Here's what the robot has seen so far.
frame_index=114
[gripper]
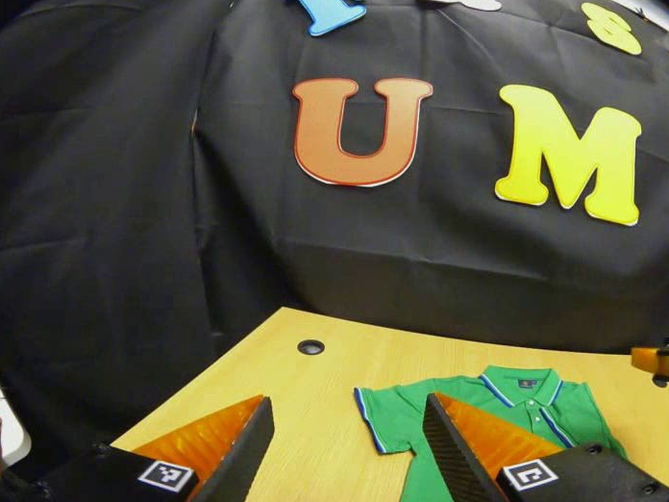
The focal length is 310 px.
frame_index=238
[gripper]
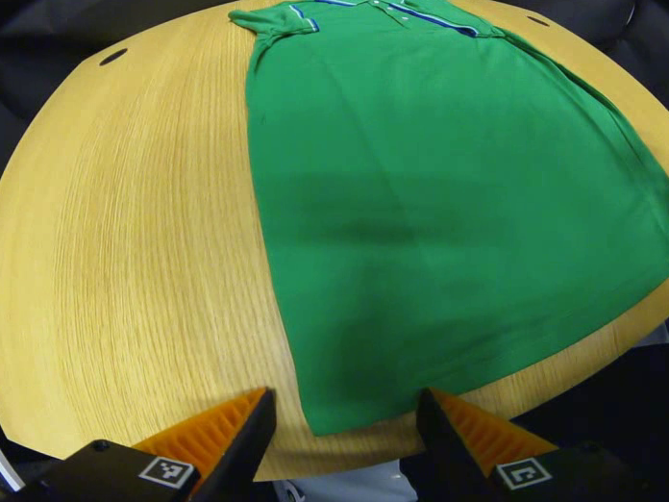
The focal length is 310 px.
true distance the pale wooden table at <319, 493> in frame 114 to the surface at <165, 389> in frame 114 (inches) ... 25
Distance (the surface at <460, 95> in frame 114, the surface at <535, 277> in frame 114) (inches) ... 17
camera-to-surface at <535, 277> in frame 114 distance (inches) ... 20
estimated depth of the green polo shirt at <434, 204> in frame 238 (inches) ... 6
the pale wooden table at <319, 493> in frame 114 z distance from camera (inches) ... 9
